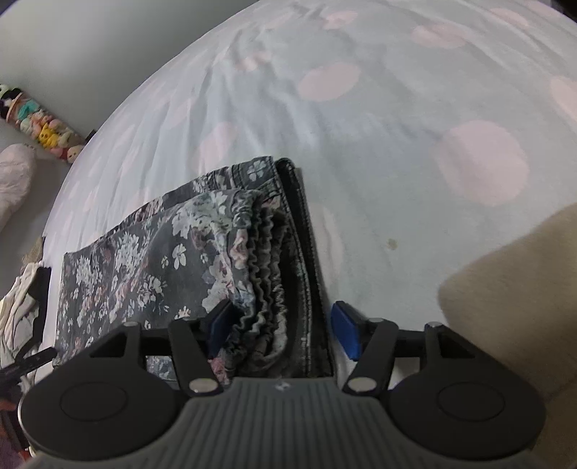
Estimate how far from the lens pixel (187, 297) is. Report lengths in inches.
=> 6.2 inches
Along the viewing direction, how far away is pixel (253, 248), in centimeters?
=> 13.7 centimeters
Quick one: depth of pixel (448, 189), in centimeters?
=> 14.2 centimeters
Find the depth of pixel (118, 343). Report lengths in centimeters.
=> 7.2 centimeters
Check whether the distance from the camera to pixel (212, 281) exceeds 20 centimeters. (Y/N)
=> N
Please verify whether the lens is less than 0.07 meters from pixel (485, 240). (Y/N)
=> N
